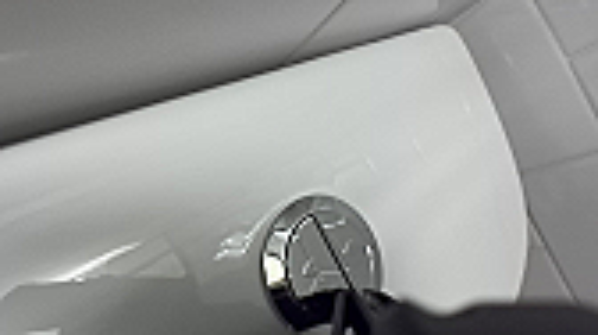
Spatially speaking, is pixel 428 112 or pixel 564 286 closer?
pixel 428 112

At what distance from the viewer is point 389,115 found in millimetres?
233

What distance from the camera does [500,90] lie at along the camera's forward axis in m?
0.304

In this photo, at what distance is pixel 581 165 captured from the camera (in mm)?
278

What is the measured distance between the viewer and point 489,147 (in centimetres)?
28.7

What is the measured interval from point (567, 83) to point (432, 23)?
124 millimetres

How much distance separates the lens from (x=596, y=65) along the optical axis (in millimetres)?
254

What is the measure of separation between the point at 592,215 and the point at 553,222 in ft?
0.097

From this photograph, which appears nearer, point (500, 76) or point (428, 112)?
point (428, 112)

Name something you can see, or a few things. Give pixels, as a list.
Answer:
- round chrome flush button (318, 254)

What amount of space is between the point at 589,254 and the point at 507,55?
0.199 meters

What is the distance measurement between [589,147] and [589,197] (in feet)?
0.150

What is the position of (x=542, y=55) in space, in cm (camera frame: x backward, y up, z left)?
(-27.4, 10.5, -21.5)

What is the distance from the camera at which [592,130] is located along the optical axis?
266 mm

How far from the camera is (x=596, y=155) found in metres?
0.270

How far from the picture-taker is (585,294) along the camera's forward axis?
0.305m

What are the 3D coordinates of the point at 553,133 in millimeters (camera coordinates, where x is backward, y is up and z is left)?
(-285, 38, -233)
